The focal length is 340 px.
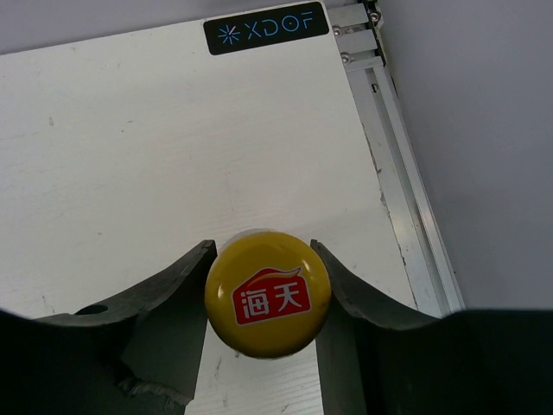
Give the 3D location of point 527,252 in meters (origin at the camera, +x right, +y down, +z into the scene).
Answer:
(0.175, 0.028, 0.234)

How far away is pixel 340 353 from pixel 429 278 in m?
0.250

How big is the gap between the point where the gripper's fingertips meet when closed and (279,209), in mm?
133

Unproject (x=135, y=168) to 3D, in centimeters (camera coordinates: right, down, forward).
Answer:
(-11.6, -3.7, 27.7)

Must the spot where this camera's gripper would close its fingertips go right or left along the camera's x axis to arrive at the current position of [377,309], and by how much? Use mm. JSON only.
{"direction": "right", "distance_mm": 29}

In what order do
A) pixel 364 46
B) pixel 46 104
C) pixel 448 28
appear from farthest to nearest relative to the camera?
pixel 364 46
pixel 46 104
pixel 448 28

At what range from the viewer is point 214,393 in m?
0.256

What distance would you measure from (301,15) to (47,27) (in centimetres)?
21.5

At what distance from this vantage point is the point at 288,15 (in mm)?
311

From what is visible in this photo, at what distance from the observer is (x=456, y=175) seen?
286 millimetres

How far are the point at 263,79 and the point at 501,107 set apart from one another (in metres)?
0.184

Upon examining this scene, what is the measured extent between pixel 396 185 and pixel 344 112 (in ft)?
0.265

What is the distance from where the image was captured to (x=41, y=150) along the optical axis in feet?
0.899

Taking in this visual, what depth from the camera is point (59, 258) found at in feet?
0.862

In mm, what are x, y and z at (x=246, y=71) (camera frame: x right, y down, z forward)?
(-27, -124, 297)

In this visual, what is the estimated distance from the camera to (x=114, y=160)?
27.7cm

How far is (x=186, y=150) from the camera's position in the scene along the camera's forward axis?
282 millimetres

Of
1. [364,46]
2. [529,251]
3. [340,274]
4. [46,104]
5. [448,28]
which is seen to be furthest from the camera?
[364,46]

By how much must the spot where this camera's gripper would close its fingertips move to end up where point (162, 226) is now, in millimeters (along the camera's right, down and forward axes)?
(-86, -6, 122)

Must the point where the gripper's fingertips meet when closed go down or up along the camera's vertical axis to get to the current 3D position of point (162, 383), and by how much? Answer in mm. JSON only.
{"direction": "down", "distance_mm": 25}

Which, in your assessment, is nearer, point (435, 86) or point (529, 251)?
point (529, 251)

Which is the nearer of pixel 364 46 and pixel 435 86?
pixel 435 86

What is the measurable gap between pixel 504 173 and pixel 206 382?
0.268 metres

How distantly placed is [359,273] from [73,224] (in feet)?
0.766

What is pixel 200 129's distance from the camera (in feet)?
0.939

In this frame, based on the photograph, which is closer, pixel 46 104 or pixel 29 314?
pixel 29 314

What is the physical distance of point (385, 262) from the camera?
0.280 m
